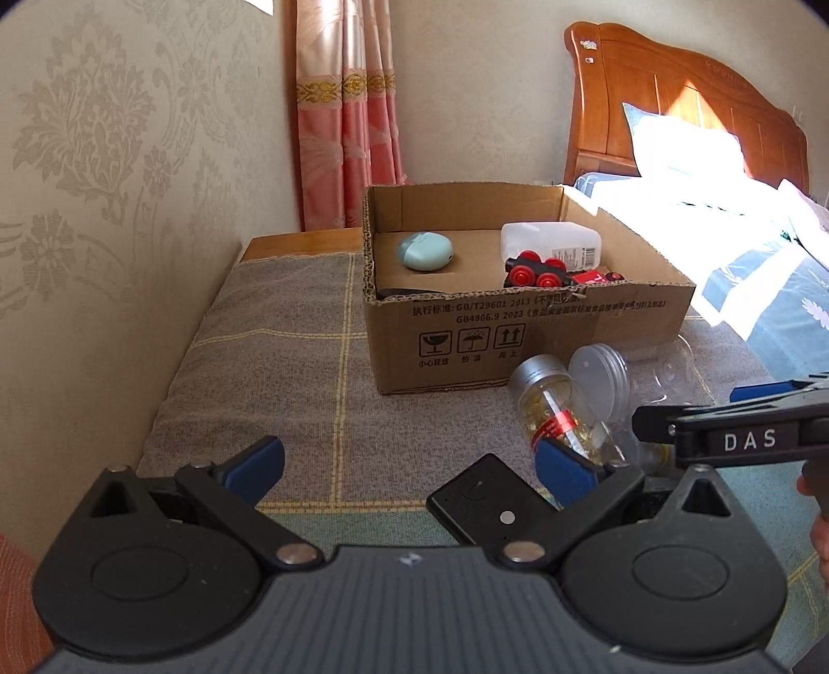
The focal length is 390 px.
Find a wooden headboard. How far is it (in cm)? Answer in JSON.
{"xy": [684, 93], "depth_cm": 101.8}
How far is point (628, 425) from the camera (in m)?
0.199
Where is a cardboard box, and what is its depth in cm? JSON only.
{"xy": [518, 332], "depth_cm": 24.0}
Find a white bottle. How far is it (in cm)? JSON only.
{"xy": [552, 244], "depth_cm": 32.2}
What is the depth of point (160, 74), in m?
0.210
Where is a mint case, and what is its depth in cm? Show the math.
Pixel: (425, 251)
Edge pixels: (397, 251), (453, 251)
Apparent size = 453 - 397 = 56 px
Actual size: about 5.4 cm
Depth = focal length * actual size / apparent size = 390 * 5.4 / 56 = 37.6 cm
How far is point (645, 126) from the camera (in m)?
1.046
